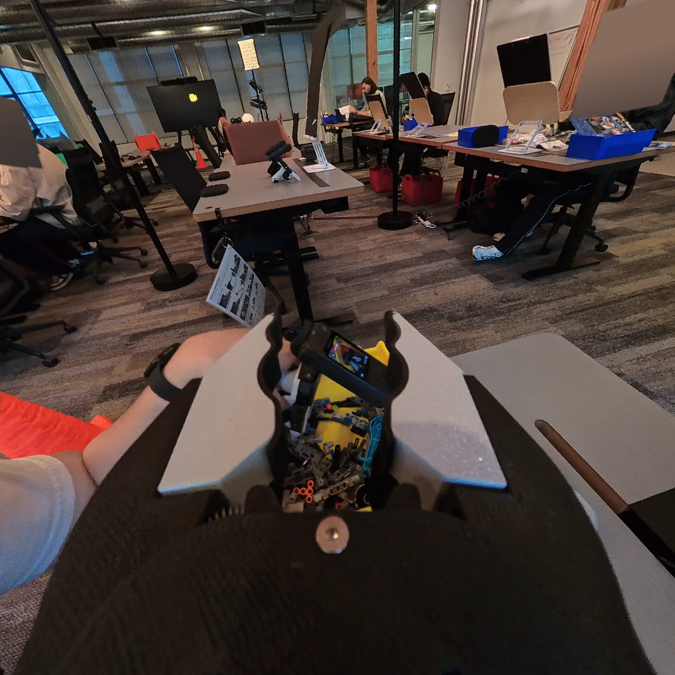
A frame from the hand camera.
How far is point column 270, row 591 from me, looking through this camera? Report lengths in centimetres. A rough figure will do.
The camera is 4 centimetres from point column 270, row 591.

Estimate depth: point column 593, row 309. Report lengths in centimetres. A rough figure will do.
Around 164 centimetres.

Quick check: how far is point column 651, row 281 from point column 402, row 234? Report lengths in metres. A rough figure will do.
About 1.82 metres apart.

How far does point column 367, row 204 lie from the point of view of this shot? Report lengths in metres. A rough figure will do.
About 3.72 metres.

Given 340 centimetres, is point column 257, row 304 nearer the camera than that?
yes

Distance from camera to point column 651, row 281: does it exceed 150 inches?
no

